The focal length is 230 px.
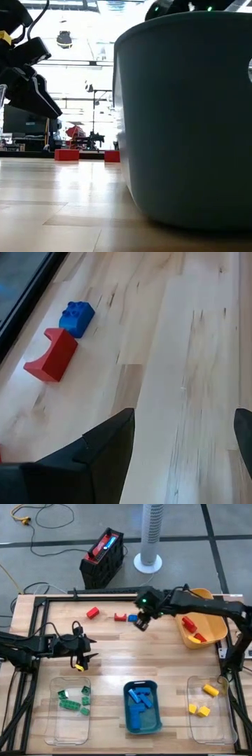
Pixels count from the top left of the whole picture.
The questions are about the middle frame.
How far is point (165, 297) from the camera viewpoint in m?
0.30

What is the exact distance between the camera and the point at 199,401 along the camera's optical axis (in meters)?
0.20

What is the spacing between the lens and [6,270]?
2.90m

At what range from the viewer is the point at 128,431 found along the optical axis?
9.2cm

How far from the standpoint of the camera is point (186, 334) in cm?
25.2

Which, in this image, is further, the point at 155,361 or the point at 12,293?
the point at 12,293

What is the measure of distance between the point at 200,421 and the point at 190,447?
0.079ft

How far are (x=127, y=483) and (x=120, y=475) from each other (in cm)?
12.6

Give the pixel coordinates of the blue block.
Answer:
(76, 316)

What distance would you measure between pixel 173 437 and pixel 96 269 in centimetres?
32.6

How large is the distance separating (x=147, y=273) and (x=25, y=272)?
9.069ft

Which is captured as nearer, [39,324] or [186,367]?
[186,367]

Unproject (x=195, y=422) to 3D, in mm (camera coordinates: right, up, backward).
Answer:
(63, -40, -197)

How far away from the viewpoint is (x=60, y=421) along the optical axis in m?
0.26

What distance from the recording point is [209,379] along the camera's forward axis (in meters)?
0.21

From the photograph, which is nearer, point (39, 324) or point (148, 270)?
point (148, 270)

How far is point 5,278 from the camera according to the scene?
9.110ft

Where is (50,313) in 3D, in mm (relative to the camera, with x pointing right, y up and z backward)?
(-117, 102, -382)
